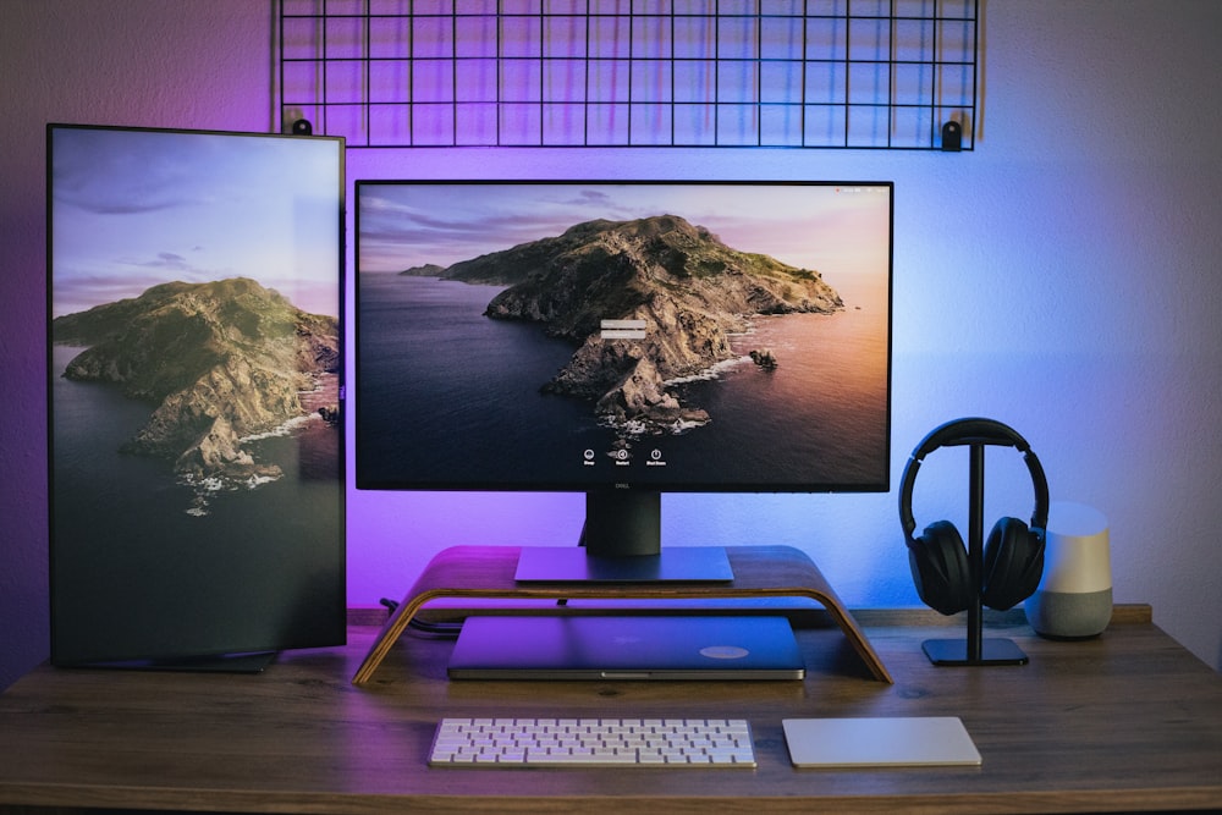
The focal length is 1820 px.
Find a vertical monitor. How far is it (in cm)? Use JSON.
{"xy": [194, 392], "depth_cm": 190.6}
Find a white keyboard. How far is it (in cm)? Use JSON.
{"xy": [593, 743], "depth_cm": 168.9}
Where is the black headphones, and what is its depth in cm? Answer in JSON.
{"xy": [1002, 544], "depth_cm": 191.8}
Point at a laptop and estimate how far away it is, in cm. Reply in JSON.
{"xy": [626, 648], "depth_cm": 190.8}
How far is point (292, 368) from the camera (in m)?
1.93
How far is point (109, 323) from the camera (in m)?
1.89
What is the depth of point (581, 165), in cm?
213.9
